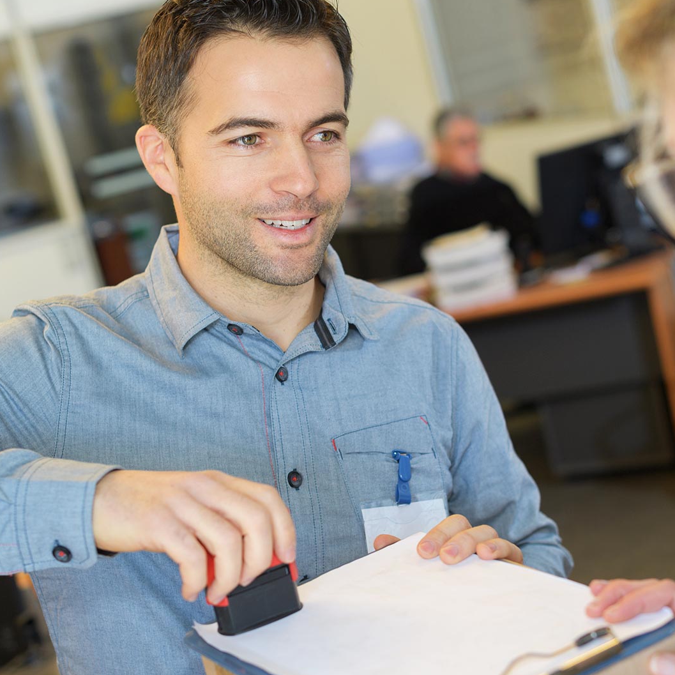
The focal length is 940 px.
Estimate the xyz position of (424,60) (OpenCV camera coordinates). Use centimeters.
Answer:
(59, -186, 631)

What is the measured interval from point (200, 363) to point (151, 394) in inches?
3.5

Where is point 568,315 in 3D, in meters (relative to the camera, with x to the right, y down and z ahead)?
(0.89, -0.09, 3.61)

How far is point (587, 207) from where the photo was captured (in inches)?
155

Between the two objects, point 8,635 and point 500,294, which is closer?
point 8,635

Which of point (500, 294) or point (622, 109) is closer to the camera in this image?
point (500, 294)

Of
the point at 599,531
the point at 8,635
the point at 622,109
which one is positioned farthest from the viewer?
the point at 622,109

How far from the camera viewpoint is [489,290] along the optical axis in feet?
12.0

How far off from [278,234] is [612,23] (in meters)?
0.58

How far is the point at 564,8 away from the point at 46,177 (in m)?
3.33

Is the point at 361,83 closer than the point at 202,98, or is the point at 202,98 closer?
the point at 202,98

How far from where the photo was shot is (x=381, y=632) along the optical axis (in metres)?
0.76

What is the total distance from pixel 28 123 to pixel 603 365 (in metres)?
4.06

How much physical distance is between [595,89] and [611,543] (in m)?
2.66

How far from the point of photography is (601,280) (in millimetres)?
3540

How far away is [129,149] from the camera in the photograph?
621cm

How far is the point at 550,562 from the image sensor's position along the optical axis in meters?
1.31

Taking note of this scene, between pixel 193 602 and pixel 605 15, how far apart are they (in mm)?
4408

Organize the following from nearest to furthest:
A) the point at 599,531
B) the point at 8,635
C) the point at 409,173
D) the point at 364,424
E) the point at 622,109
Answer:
the point at 364,424 → the point at 8,635 → the point at 599,531 → the point at 622,109 → the point at 409,173

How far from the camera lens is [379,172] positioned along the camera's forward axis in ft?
19.4

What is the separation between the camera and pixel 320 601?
839mm

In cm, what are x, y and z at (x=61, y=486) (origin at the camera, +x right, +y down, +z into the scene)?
(-26, 14, 90)

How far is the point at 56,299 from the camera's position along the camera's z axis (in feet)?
4.34
